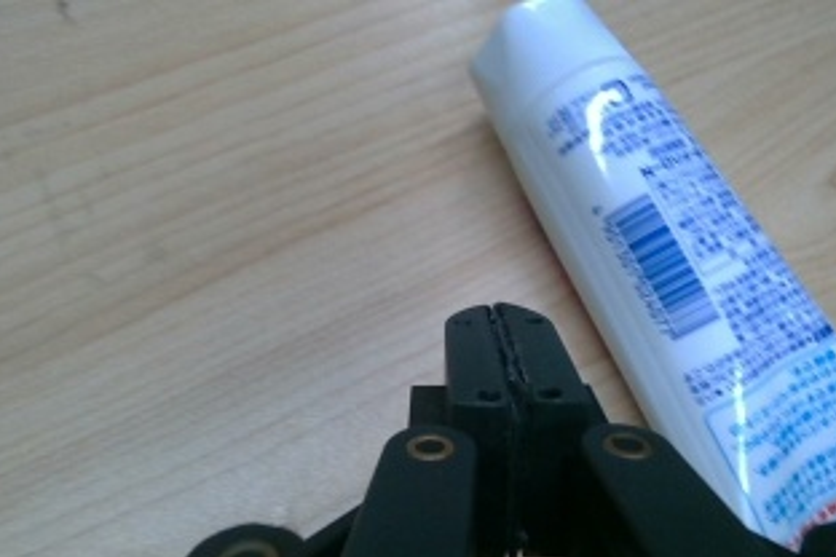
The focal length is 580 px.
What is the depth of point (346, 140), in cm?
17.1
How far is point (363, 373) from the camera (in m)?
0.143
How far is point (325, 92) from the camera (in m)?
0.178
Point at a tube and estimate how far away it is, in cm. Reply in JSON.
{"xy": [692, 269], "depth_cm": 13.0}
